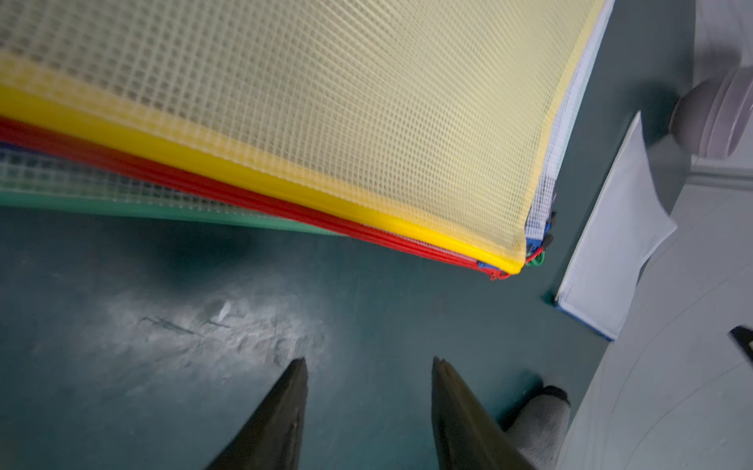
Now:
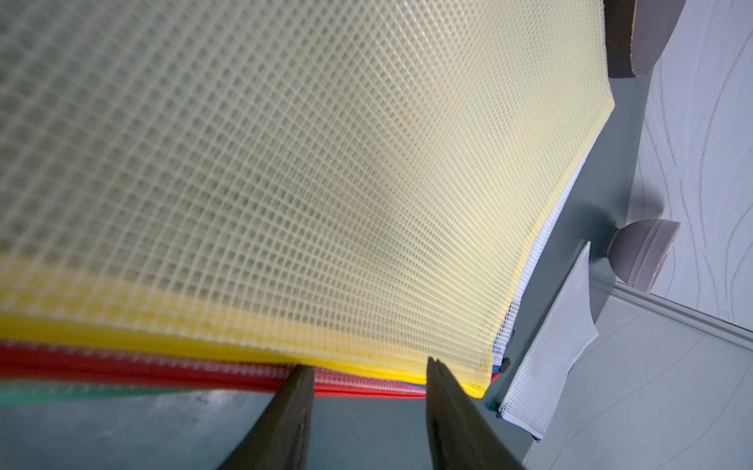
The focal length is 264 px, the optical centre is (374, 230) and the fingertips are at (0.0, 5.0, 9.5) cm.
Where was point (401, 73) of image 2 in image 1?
out of view
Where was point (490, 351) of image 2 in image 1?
[524, 230]
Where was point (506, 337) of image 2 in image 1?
[544, 213]
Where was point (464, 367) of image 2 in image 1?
[492, 242]
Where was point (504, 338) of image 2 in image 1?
[541, 213]
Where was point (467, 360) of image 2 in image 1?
[495, 237]
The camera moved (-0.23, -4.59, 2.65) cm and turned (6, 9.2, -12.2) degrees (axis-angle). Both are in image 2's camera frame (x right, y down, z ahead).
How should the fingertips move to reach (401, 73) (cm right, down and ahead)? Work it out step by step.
In image 1: out of view, so can't triangulate
Depth by eye ≈ 8.7 cm
Right of the camera ≈ 0.9 cm
Down from the camera ≈ -4.9 cm
From the fingertips = (right, down, depth) - fingertips = (0.9, -4.9, 8.7) - (0.0, 5.0, 9.5) = (0.9, -9.9, -0.8) cm
Would the fingertips close on that exact spot? no
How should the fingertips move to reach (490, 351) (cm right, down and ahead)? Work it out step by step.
In image 1: (524, 230)
Lens distortion: small, but non-square pixels can throw off triangulation
Depth by eye ≈ 19.3 cm
Right of the camera ≈ 8.5 cm
Down from the camera ≈ 8.3 cm
From the fingertips = (right, down, depth) - fingertips = (8.5, 8.3, 19.3) - (0.0, 5.0, 9.5) = (8.5, 3.3, 9.8) cm
Would the fingertips close on that exact spot? no
